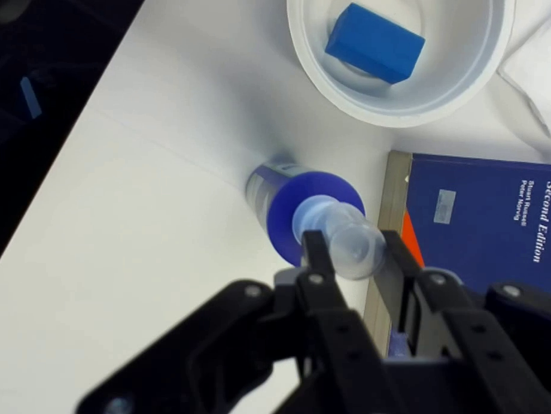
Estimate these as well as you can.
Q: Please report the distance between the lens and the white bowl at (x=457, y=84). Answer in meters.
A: 0.323 metres.
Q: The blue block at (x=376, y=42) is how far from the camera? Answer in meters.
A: 0.321 metres.
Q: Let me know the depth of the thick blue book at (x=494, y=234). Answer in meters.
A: 0.353 metres.
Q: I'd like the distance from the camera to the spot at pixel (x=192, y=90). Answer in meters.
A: 0.347 metres.
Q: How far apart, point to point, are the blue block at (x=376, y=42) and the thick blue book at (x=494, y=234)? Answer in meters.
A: 0.177 metres.
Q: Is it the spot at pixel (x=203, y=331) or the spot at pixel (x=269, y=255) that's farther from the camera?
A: The spot at pixel (x=269, y=255).
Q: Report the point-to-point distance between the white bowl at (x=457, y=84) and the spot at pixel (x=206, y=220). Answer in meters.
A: 0.220 metres.
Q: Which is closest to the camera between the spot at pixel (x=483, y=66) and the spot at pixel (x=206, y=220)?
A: The spot at pixel (x=483, y=66).
